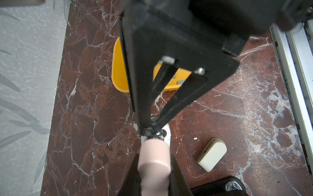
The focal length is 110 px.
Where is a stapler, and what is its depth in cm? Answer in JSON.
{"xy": [213, 155], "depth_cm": 20.7}
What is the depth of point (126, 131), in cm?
31.5
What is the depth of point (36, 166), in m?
0.400
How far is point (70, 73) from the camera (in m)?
0.443
